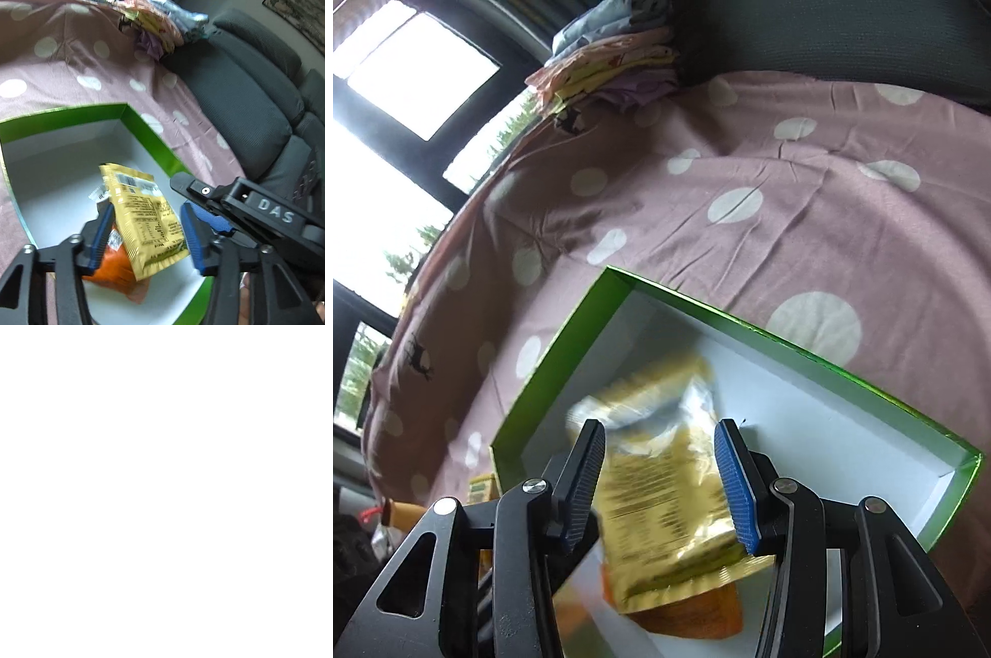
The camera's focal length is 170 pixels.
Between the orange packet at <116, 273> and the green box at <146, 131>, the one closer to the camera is the orange packet.
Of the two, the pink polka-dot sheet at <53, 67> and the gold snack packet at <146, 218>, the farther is the pink polka-dot sheet.
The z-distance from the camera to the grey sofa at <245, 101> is 59.3 centimetres.
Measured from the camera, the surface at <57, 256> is 5.7 centimetres away.
